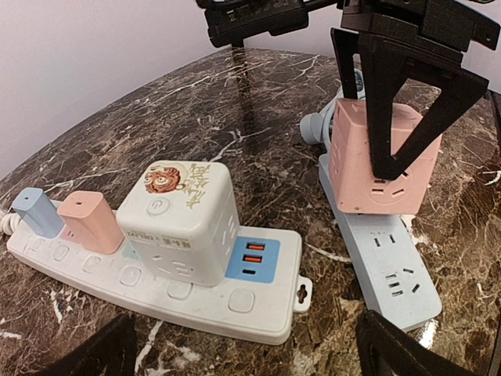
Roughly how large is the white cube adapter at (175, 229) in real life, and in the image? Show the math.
Physical size ≈ 7.5 cm
Edges: (166, 277), (189, 161)
Size in the image = √((189 − 166)² + (277 − 161)²) = 118 px
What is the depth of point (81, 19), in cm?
41.9
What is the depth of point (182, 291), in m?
0.16
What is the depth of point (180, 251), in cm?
13.6
